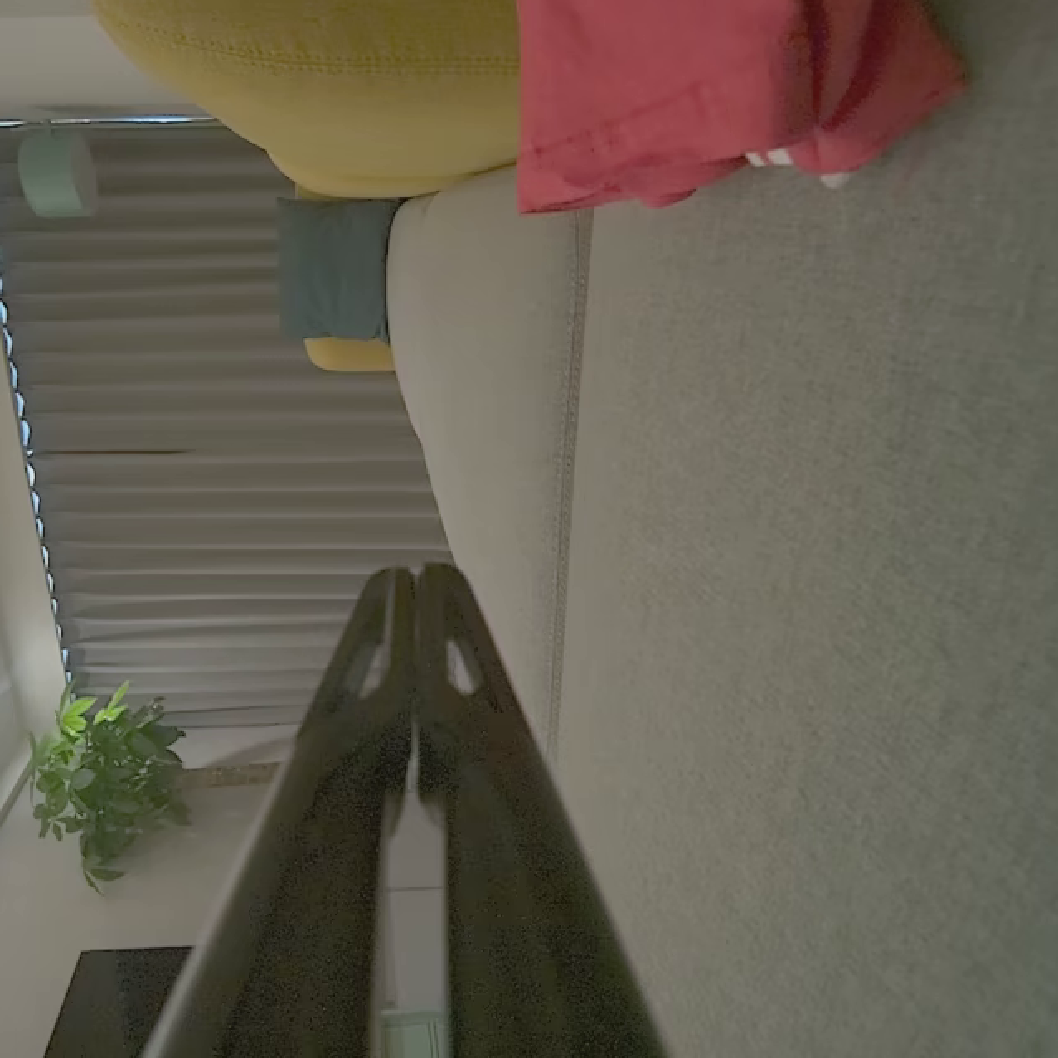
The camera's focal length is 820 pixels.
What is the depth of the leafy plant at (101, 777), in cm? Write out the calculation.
Physical size ≈ 66.6 cm
Edges: (39, 828), (165, 725)
Size in the image = √((165 − 39)² + (828 − 725)²) = 163 px
Depth = focal length × physical size / size in the image = 820 × 66.6 / 163 = 335.0 cm
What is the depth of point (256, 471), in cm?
394.7
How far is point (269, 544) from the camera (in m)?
4.080
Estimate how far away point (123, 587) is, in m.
4.121
